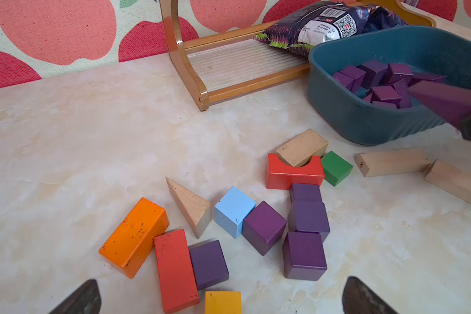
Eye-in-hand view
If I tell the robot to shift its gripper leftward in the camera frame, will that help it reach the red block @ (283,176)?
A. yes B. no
B. no
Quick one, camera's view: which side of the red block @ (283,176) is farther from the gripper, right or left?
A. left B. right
B. right
